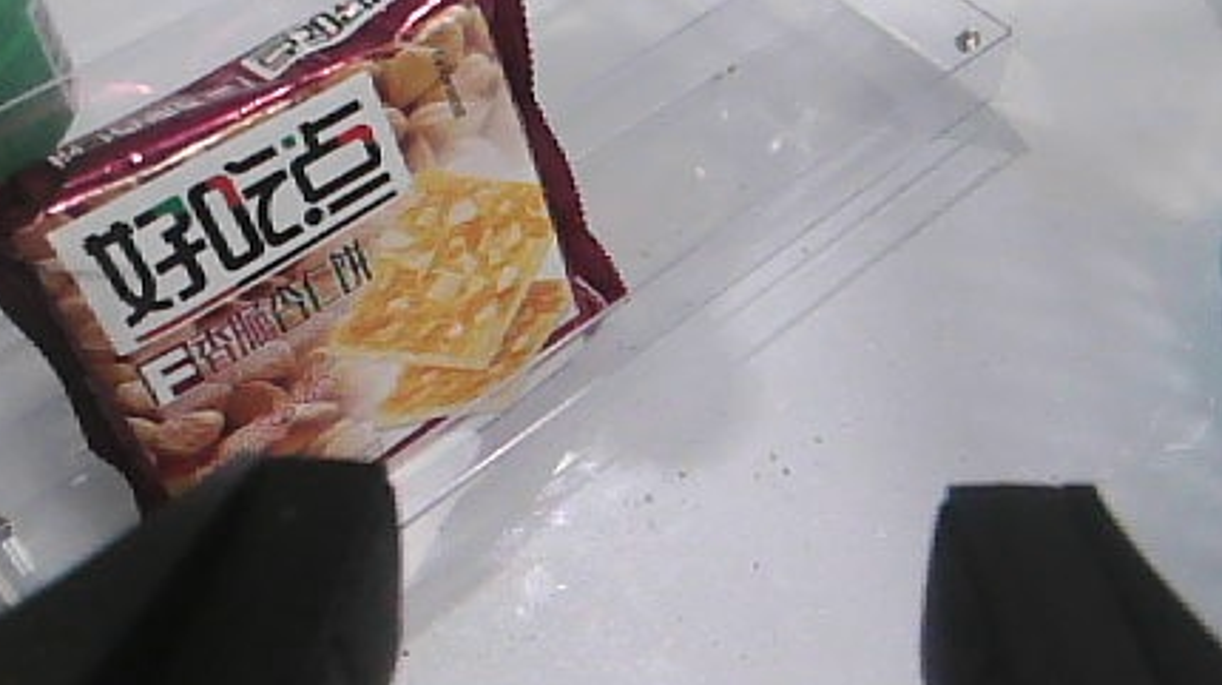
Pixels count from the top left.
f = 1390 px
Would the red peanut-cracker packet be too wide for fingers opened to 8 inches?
no
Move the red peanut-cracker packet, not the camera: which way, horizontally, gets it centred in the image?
right
